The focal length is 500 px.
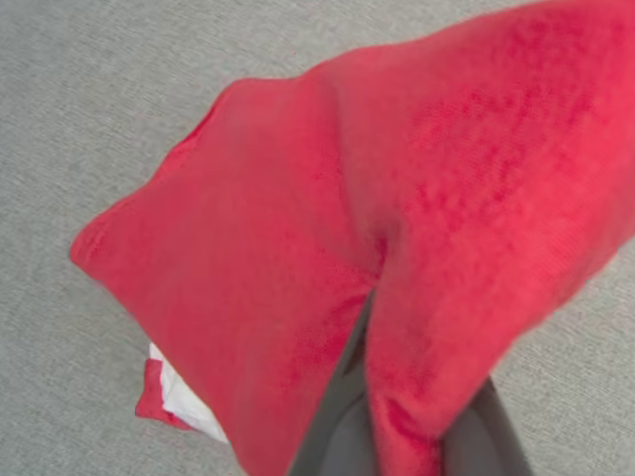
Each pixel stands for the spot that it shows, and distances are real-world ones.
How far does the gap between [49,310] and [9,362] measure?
29mm

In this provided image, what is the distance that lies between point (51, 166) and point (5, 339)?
85 millimetres

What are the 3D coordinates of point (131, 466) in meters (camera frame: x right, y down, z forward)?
(-0.082, 0.101, 0.227)

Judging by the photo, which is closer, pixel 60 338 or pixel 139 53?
pixel 60 338

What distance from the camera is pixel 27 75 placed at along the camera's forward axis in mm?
279

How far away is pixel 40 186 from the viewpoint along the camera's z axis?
261mm

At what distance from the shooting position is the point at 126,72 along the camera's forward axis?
0.275 m

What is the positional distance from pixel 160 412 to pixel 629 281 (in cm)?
23.0

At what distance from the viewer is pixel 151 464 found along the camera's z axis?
8.90 inches

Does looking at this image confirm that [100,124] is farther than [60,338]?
Yes

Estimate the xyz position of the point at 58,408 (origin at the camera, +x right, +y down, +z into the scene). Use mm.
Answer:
(-116, 77, 237)

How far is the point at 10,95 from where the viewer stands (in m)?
0.277

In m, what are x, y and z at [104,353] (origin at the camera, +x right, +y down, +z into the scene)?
(-0.096, 0.053, 0.239)

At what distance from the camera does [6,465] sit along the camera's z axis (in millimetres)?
235

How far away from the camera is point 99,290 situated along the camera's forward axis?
24.6cm

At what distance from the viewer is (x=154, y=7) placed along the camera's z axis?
28.7cm

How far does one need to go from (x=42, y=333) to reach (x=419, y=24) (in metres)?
0.249

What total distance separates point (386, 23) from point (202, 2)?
0.335 feet

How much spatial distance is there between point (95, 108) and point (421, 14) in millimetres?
183

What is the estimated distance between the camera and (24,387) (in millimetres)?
240
